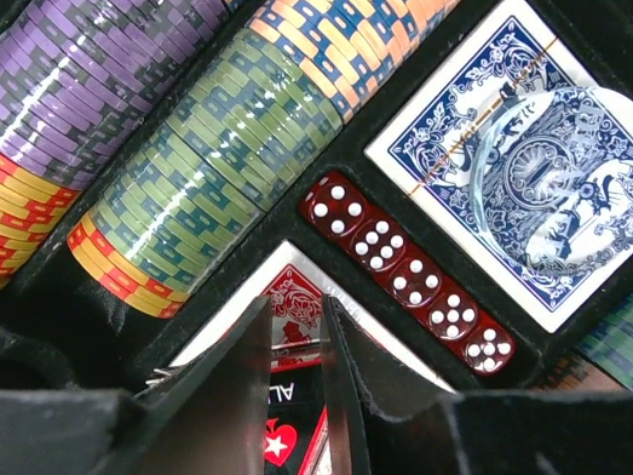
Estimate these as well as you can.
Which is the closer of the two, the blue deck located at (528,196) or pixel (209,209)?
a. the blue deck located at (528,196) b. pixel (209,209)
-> b
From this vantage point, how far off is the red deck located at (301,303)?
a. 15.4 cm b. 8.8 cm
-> a
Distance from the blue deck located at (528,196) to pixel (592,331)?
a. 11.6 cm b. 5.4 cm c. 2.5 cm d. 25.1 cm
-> b
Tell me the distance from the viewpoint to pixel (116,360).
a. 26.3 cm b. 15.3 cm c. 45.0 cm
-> b
